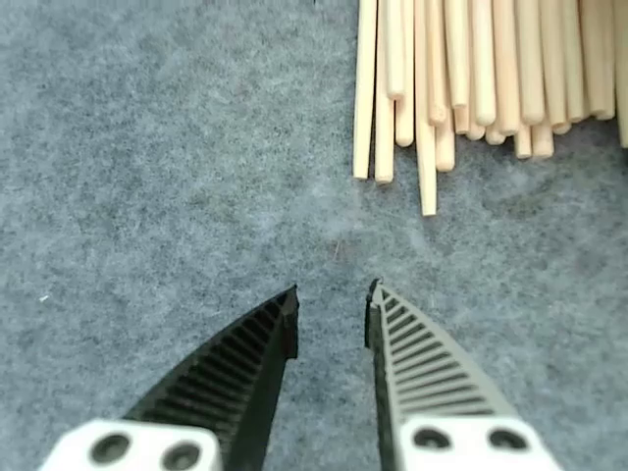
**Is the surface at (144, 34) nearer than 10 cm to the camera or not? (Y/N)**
N.

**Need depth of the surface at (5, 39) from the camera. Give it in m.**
About 0.179 m from the camera.

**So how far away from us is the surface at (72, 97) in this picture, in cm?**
It's 17.4 cm away.

